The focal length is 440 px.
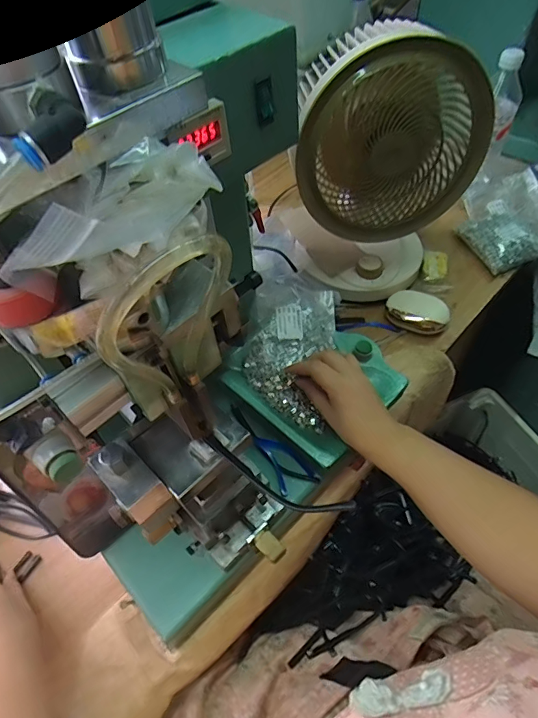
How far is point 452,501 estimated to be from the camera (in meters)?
0.408

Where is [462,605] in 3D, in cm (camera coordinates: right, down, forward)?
(21.9, 27.9, 50.1)

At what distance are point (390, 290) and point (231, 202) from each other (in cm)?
32.9

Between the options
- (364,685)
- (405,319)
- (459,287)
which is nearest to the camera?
(364,685)

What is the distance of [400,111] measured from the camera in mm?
474

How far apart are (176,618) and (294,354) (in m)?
0.292

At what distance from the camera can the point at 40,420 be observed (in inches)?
10.78

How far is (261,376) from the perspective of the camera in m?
0.515

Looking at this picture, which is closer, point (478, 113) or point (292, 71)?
point (292, 71)

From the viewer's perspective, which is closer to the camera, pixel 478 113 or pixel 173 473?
pixel 173 473

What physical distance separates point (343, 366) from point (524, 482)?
0.878 metres

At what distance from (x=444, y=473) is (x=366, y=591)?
0.642 ft

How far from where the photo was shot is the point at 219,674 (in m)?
0.457

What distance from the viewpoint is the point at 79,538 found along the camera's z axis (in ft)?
1.397

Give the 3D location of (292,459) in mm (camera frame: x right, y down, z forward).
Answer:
(26, 110, 487)

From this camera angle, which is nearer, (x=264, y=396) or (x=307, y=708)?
(x=307, y=708)

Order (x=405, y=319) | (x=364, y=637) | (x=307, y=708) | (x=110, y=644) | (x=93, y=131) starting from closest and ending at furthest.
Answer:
(x=93, y=131)
(x=307, y=708)
(x=110, y=644)
(x=364, y=637)
(x=405, y=319)

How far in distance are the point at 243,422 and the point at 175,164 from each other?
371mm

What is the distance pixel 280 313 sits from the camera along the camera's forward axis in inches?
20.73

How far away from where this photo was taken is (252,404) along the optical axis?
0.500 meters

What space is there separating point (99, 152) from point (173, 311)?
0.123 meters

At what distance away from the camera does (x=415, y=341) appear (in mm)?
641

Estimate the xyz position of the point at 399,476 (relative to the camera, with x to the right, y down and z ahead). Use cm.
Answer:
(12.8, 11.4, 43.2)
